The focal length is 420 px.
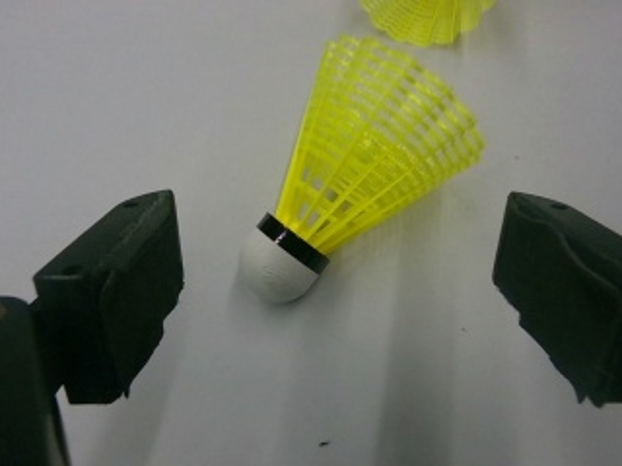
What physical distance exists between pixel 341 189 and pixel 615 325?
81mm

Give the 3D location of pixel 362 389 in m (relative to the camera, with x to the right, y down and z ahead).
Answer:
(0.016, 0.048, 0.129)

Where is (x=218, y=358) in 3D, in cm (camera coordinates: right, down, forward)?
(-3.0, 4.1, 13.9)

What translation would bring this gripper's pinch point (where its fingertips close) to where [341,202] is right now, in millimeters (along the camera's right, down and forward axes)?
(-1, -16, 19)

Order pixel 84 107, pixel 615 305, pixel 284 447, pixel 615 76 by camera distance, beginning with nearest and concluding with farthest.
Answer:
pixel 615 305
pixel 284 447
pixel 615 76
pixel 84 107

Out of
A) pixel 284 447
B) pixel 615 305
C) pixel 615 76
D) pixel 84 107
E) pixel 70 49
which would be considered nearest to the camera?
pixel 615 305

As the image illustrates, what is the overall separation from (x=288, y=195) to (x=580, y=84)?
14.2 cm

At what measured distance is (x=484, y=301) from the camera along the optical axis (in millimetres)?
138

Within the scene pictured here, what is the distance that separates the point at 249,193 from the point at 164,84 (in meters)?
0.09

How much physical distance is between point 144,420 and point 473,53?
0.20m

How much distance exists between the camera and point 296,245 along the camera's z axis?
0.13 metres

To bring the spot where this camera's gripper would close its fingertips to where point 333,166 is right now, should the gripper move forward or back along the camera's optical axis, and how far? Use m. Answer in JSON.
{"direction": "forward", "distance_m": 0.019}

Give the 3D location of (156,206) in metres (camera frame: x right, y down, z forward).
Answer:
(-0.034, -0.006, 0.093)

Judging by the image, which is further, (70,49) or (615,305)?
(70,49)

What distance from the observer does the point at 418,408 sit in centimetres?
12.4

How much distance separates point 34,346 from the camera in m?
0.06

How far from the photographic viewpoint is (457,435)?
0.12m

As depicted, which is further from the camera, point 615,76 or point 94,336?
point 615,76

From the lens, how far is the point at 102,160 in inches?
7.45

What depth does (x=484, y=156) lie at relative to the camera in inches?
6.57

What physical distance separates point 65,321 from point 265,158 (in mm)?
121

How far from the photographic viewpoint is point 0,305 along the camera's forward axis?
0.227 feet

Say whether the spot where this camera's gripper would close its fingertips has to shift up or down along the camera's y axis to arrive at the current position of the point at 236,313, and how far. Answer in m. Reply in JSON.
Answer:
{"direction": "down", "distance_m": 0.022}

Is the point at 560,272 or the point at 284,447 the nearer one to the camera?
the point at 560,272

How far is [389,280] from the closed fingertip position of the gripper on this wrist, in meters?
0.04

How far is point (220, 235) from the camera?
16.2cm

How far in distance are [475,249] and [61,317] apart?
12.7 centimetres
